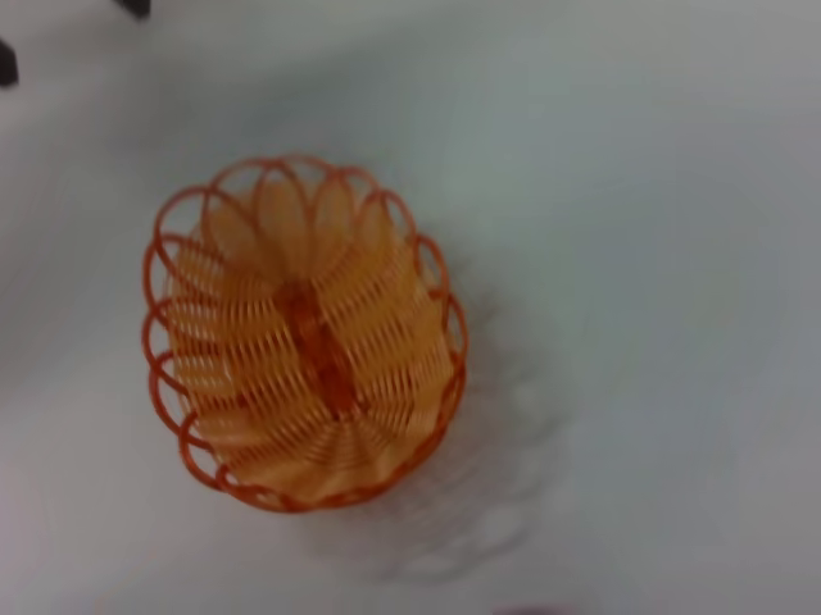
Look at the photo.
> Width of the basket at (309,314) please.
approximately 6.0in
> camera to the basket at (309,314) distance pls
approximately 14.3in
